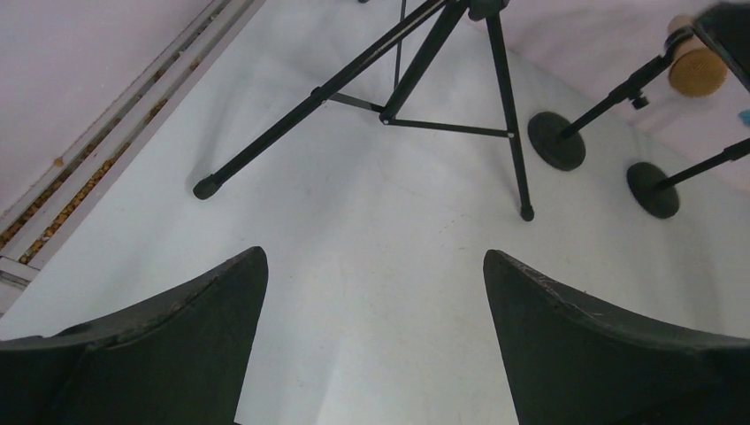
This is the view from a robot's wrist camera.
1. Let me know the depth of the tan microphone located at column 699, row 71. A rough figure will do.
about 381 mm
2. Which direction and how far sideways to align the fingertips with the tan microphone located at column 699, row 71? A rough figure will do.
right: 328 mm
